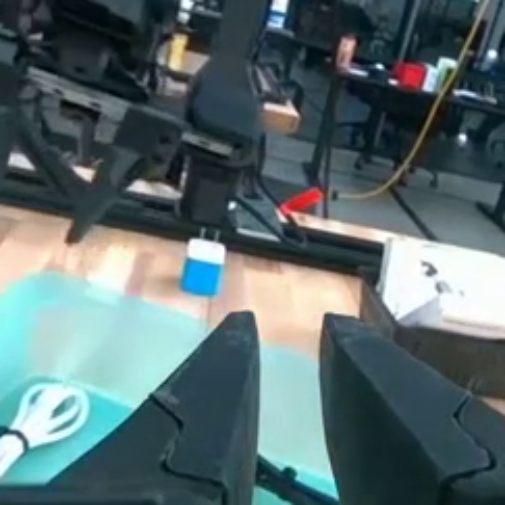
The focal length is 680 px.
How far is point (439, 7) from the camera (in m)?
4.37
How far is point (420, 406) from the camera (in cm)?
7.4
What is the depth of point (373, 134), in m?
4.39
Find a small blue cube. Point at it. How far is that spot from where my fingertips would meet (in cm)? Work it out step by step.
Where the fingertips would meet: at (303, 347), depth ≈ 10.9 cm
Small blue cube: at (206, 254), depth ≈ 58.2 cm
Forward = object depth − fingertip depth = 58.2 − 10.9 = 47.3 cm
Right of the fingertips ≈ -3.6 cm
Down from the fingertips ≈ 0.1 cm
Total distance = √(forward² + right² + down²) = √(47.3² + (-3.6)² + 0.1²) = 47.4 cm
